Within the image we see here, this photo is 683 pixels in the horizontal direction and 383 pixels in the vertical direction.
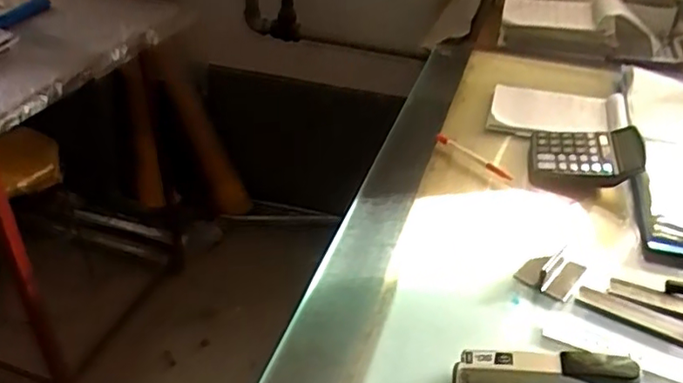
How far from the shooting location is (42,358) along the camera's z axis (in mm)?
1475

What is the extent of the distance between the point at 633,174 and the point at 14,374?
4.563 feet

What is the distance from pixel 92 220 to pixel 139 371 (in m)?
0.52

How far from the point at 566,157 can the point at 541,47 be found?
448 mm

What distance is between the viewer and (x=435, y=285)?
0.68 metres

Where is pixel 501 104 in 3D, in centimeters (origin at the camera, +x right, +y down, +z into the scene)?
(24.8, -13.5, 94.5)

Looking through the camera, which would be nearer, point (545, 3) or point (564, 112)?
point (564, 112)

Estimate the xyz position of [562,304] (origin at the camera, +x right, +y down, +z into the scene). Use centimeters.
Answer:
(23.0, 11.8, 63.4)

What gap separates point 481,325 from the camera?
1.982 feet

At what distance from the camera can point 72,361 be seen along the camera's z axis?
1.49 m

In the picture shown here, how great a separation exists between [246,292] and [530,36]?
3.093 ft

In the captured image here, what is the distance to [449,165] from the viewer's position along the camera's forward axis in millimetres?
832

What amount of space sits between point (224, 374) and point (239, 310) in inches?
6.54

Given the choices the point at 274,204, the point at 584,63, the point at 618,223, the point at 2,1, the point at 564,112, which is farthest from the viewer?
the point at 274,204

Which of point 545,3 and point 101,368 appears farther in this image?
point 101,368

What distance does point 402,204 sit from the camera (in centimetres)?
74.9

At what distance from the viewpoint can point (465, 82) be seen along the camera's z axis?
3.461ft

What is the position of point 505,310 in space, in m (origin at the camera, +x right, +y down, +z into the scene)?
(0.168, 0.122, 0.623)

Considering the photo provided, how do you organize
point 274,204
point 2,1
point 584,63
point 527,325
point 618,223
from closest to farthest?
point 527,325 < point 618,223 < point 584,63 < point 2,1 < point 274,204

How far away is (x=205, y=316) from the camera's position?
5.130ft

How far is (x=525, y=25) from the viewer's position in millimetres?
1172

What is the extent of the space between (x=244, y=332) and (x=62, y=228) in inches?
25.79
